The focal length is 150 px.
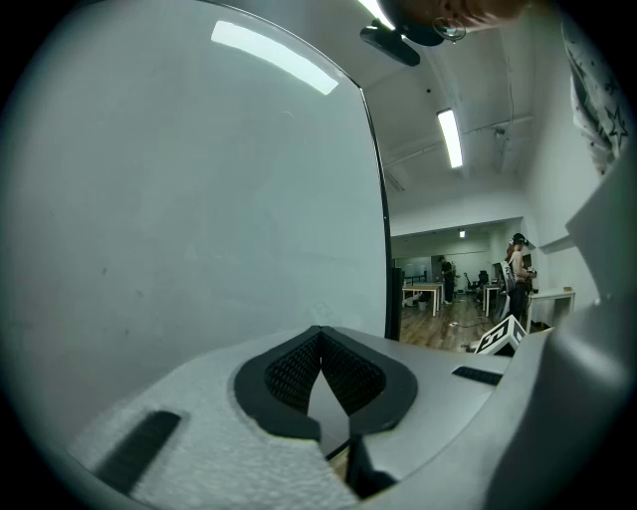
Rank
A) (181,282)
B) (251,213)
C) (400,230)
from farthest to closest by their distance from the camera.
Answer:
1. (400,230)
2. (251,213)
3. (181,282)

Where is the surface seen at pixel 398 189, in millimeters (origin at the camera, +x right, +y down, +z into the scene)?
(2060, -1627, 3436)

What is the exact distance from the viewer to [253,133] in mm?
118

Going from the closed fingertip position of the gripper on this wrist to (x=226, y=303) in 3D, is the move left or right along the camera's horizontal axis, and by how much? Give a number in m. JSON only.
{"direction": "left", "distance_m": 0.077}

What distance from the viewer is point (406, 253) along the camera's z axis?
5331 millimetres

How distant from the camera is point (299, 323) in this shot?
5.51 inches

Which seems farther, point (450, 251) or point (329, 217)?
point (450, 251)

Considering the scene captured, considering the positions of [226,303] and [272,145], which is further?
[272,145]

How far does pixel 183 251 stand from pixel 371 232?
23.7 cm

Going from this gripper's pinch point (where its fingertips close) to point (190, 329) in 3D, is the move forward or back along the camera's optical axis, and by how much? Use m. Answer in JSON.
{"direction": "back", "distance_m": 0.030}

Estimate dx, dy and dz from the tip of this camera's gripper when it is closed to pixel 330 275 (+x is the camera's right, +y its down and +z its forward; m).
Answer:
(0.007, -0.027, 0.063)

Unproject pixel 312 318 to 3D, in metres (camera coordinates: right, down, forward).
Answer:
(-0.007, 0.069, 0.150)

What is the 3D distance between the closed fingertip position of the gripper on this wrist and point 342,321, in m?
0.080

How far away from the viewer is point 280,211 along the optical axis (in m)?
0.137

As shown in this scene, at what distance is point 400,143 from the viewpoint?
2.125m

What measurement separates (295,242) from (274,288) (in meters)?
0.048

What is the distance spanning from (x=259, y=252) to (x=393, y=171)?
3659 mm

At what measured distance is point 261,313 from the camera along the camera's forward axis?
0.117 metres

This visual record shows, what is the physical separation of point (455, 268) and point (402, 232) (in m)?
2.719

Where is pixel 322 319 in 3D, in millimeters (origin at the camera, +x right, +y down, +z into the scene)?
(5, 74, 159)

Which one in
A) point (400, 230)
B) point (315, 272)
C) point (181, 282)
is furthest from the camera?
point (400, 230)

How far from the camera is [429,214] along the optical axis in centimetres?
294.5

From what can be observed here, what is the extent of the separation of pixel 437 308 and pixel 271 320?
5014mm

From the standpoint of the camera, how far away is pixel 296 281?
14.3 centimetres

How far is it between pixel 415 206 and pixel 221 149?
407.4 centimetres

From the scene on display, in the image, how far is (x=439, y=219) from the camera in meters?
2.772

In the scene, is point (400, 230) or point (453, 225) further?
point (400, 230)
